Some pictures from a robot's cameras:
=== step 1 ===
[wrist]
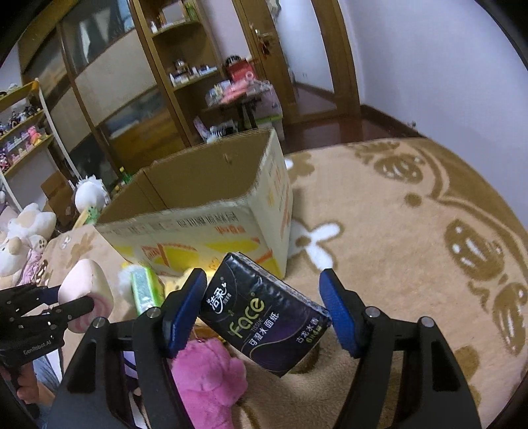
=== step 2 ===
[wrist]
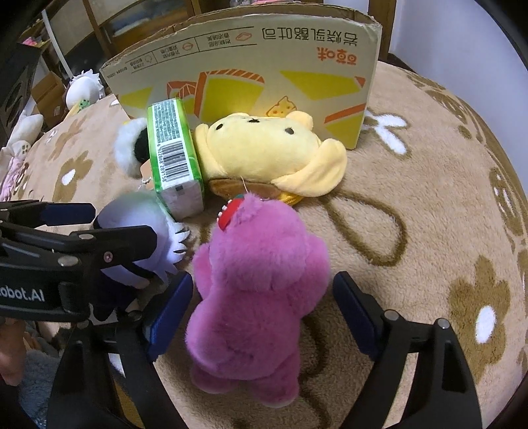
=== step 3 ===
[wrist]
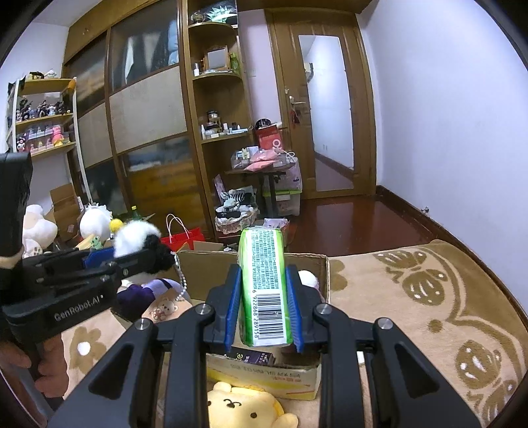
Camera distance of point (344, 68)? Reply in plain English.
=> The camera is separated from point (344, 68) by 142cm.
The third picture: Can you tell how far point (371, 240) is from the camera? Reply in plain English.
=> Looking through the camera, point (371, 240) is about 123cm away.
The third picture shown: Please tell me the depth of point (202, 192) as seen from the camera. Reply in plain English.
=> The estimated depth of point (202, 192) from the camera is 131cm.
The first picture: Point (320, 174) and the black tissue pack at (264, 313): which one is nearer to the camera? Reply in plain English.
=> Looking at point (320, 174) and the black tissue pack at (264, 313), the camera sits closer to the black tissue pack at (264, 313).
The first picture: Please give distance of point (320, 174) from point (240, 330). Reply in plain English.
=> From point (320, 174) to point (240, 330) it is 28cm.
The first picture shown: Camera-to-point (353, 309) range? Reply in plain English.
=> By my estimate, point (353, 309) is 7cm from the camera.
